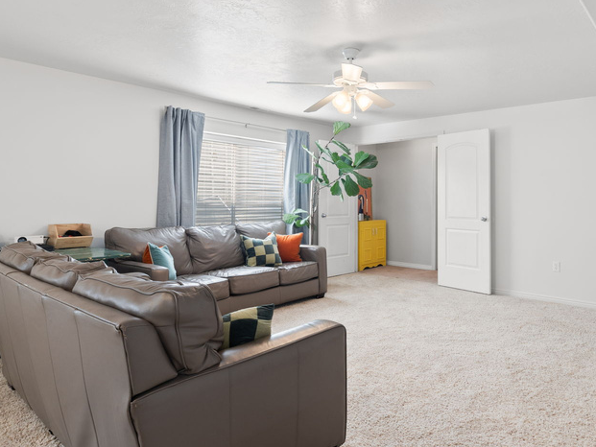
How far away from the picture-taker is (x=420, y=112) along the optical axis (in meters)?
5.49

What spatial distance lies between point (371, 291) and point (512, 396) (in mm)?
3062

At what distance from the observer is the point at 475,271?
5309mm

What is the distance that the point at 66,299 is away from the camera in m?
1.72

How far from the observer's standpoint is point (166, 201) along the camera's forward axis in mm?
4971

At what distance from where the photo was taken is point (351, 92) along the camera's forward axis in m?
3.38

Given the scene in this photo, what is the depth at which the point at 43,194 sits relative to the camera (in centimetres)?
421

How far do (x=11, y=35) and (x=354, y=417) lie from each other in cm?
351

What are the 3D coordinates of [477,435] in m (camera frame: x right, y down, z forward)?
(0.91, 1.06, 2.14)

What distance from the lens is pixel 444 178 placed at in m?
5.63

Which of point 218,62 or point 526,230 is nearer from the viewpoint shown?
point 218,62

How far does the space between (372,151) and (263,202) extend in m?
2.72

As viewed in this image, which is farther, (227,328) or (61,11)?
(61,11)

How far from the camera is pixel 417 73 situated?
378cm

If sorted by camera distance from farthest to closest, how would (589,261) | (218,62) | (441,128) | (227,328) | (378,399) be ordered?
1. (441,128)
2. (589,261)
3. (218,62)
4. (378,399)
5. (227,328)

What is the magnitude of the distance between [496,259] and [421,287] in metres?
1.05

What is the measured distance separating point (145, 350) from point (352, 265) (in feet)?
18.7

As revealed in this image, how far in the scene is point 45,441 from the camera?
2336 mm

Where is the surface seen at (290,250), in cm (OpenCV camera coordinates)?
(-6, 32, 532)

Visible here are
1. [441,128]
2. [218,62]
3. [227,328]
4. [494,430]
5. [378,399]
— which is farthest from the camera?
[441,128]

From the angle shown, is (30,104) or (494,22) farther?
(30,104)

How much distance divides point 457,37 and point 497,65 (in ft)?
2.63

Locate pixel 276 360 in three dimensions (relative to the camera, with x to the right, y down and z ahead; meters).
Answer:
(-0.07, 0.51, 1.69)
